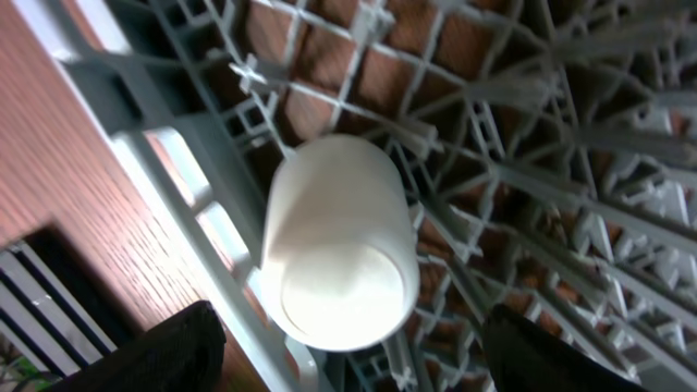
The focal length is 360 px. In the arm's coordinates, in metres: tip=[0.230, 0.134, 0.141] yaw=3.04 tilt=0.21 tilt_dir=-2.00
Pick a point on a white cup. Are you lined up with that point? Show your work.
White cup: at (340, 268)
Spot straight below the gripper: (343, 273)
Offset right in the picture ≈ -0.001 m
Offset up in the picture ≈ 0.002 m
Picture right, in the arm's axes = (cos(yaw), sin(yaw)) = (cos(3.04), sin(3.04)) = (-0.995, 0.101)
Picture up, in the arm's axes = (-sin(yaw), cos(yaw)) = (-0.101, -0.995)
Move = offset right · picture right + offset up · picture up = -0.001 · (-0.995, 0.101) + 0.002 · (-0.101, -0.995) = (0.001, -0.002) m
Target = tip + move = (0.230, 0.134) + (0.001, -0.002) = (0.231, 0.132) m
Distance to move = √(0.001² + (-0.002)²) = 0.002 m
Lined up (within 0.02 m)? 0.002 < 0.02, so yes
